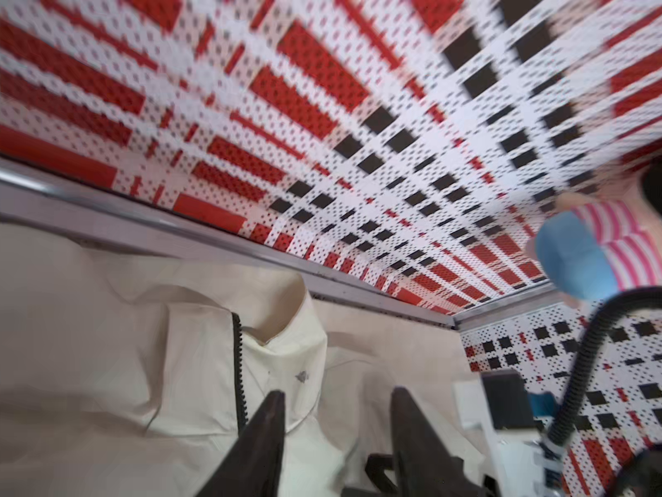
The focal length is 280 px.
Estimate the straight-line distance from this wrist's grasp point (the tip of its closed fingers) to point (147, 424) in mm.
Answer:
121

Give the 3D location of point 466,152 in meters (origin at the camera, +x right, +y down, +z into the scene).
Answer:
(0.125, -0.083, 0.254)

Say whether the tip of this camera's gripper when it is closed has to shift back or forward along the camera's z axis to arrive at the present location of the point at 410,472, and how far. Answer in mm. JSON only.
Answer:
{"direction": "back", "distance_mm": 23}

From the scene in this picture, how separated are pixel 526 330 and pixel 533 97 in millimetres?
489

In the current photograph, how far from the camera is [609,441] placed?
434 mm

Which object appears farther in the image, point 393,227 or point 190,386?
point 393,227

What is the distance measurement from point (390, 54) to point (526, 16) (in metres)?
0.081

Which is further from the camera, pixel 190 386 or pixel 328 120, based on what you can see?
pixel 328 120

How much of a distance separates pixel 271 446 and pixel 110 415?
119mm

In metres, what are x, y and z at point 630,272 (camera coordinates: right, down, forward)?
(0.268, 0.020, 0.244)

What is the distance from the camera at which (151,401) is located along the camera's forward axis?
0.510 ft

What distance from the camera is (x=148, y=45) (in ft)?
0.533

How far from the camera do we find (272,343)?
21.9cm

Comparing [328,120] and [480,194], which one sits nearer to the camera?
[328,120]

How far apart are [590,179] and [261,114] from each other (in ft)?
1.127

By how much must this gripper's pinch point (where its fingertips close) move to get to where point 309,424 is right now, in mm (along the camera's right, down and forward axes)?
(-18, 76, 118)

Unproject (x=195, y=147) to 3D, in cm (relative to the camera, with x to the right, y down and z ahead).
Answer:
(-10.9, -7.6, 22.6)

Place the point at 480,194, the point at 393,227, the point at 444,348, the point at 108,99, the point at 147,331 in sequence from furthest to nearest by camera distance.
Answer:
the point at 444,348, the point at 393,227, the point at 480,194, the point at 108,99, the point at 147,331

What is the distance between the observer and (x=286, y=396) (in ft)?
0.716

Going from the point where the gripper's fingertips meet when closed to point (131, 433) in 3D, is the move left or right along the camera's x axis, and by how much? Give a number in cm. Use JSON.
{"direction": "left", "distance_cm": 10.5}

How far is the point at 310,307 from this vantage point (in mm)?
234

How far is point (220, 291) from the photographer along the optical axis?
0.220 metres

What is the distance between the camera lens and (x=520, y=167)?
0.902 ft

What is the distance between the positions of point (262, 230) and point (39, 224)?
0.176m

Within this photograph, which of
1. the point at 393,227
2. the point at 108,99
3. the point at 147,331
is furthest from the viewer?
the point at 393,227

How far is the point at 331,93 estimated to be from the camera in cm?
19.7

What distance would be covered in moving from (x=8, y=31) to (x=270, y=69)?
0.136 metres
